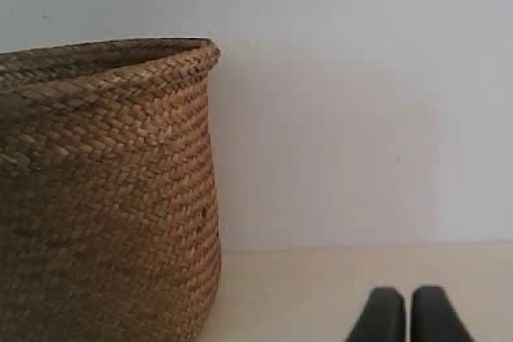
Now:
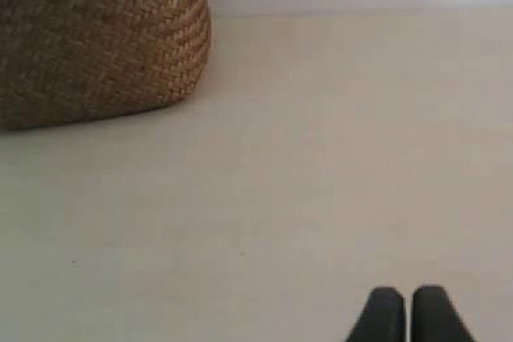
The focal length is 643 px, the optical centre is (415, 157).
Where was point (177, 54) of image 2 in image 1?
[188, 300]
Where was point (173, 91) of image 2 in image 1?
[180, 336]
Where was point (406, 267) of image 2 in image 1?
out of view
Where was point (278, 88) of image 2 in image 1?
[281, 329]
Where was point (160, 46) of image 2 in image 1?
[173, 294]
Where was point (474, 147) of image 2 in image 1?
out of view
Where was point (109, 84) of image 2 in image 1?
[121, 331]
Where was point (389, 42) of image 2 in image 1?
[388, 279]
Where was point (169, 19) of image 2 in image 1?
[185, 268]
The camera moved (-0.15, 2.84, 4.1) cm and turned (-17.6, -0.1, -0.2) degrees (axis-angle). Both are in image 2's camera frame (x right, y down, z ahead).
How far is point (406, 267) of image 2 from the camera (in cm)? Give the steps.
In image 1: out of view, so can't triangulate
Estimated depth ≈ 36.4 cm
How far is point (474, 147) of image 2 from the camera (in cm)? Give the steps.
In image 1: out of view, so can't triangulate
Estimated depth ≈ 45.2 cm
